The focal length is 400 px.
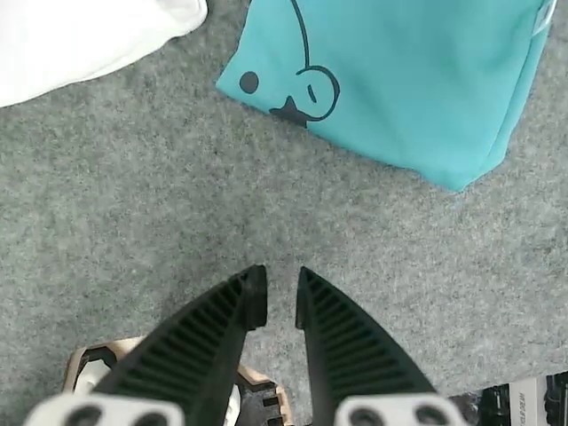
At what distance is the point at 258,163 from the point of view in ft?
0.762

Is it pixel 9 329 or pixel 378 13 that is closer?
pixel 378 13

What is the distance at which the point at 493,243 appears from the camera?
0.853 feet

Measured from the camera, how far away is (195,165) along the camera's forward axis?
0.229 metres

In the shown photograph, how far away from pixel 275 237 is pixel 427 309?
0.114m

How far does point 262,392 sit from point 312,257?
10.1cm

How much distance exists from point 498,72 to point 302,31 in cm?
9.9

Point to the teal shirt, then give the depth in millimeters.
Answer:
(408, 79), 205 millimeters

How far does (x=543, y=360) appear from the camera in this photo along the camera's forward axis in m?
0.288

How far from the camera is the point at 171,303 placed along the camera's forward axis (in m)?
0.248

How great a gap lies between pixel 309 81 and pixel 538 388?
3.848 feet

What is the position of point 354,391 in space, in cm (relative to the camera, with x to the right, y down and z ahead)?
(1.3, 3.6, 8.1)

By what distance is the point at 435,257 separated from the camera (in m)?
0.259

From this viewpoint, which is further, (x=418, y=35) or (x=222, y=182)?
(x=222, y=182)

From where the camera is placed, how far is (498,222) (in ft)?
0.842

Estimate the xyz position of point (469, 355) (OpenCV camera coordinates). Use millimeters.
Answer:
(124, 99, 281)

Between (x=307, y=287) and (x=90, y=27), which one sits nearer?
(x=307, y=287)

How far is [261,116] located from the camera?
22.6 cm
